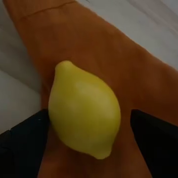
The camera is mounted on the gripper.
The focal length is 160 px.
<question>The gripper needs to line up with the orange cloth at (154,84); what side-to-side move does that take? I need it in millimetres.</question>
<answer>44 millimetres to the right</answer>
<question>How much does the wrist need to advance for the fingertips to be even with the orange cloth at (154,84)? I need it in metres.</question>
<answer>0.01 metres</answer>
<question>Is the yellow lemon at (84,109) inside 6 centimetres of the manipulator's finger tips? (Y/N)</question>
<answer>Y</answer>
